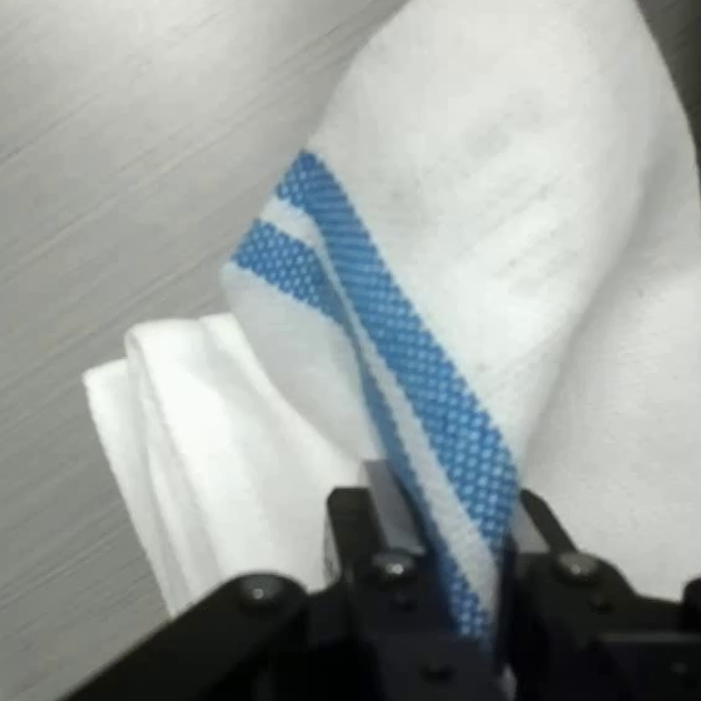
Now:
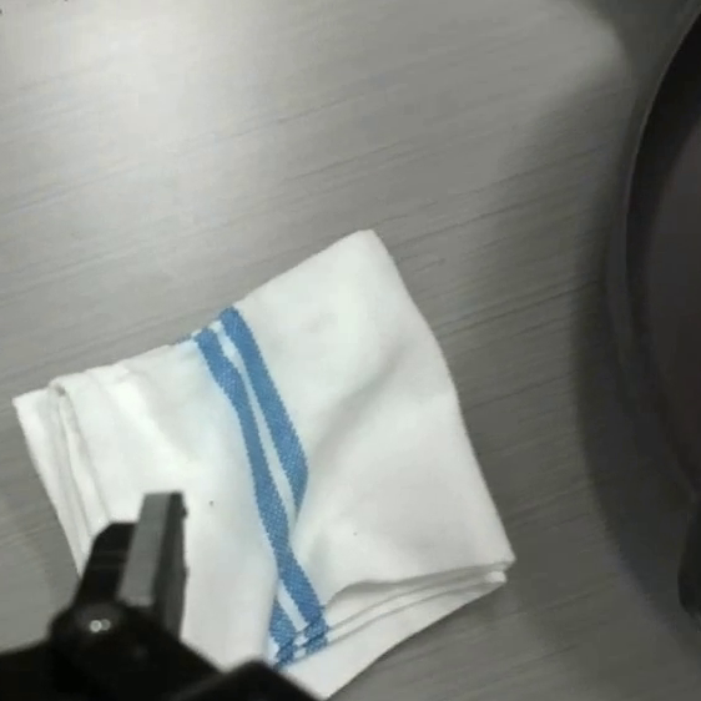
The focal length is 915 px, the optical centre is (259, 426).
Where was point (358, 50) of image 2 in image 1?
out of view
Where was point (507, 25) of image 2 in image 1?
out of view
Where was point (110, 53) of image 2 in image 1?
out of view
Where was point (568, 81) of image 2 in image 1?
out of view
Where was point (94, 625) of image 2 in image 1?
on the gripper
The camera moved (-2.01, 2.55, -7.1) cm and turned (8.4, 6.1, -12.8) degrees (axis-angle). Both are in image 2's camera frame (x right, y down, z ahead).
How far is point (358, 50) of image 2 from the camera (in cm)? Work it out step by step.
In image 1: out of view, so can't triangulate
Estimated depth ≈ 39.1 cm
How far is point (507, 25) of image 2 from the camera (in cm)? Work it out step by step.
In image 1: out of view, so can't triangulate
Estimated depth ≈ 39.3 cm
